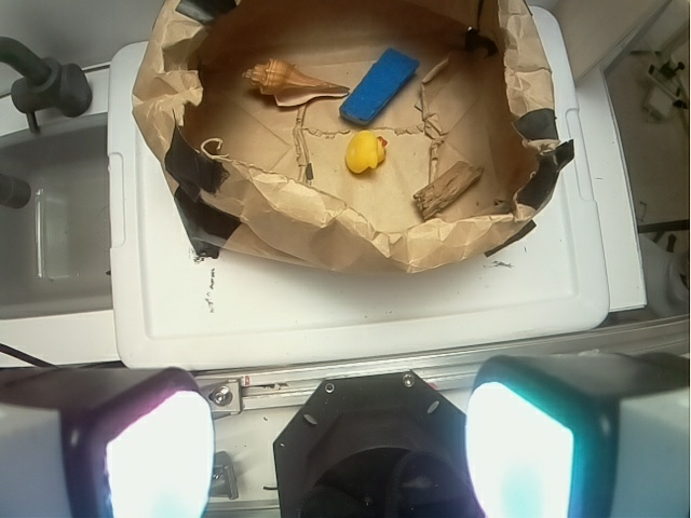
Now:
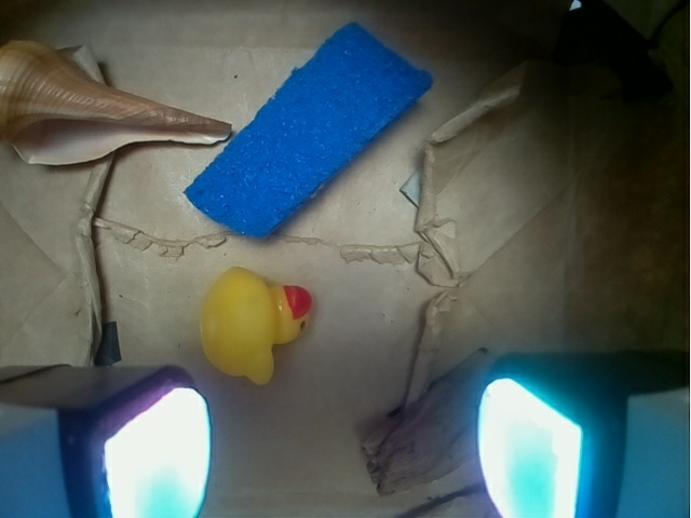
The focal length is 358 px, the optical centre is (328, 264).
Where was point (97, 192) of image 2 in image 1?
[302, 116]
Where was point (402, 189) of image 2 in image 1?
[415, 105]
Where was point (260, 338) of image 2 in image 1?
[372, 149]
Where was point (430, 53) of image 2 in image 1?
[418, 56]
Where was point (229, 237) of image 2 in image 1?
[351, 129]
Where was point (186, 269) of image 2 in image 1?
[336, 141]
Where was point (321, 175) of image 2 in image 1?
[386, 96]
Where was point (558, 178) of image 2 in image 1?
[476, 93]
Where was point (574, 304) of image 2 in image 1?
[492, 139]
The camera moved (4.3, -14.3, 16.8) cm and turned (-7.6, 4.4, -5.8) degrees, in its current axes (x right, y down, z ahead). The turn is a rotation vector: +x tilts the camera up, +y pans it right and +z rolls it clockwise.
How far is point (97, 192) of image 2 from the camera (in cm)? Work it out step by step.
Same point in image 1: (302, 116)
Lens distortion: too large to triangulate
Depth ≈ 10.8 cm
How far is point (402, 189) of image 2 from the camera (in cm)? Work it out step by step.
Same point in image 1: (415, 105)
Lens distortion: small
Without the rotation = (415, 105) rotated by (7.6, -4.4, 5.8) degrees = (410, 57)
Shift in y = 57 - 189 = -132 px
Pixels from centre = 57 - 264 = -207 px
Depth = (focal length × move down - pixels from centre × move ahead) / shift = (358 × (-14.3) - (-207) × 16.8) / (-132) = (-5119.4 - (-3477.6)) / (-132) = -1641.8 / (-132) = 12.4 cm
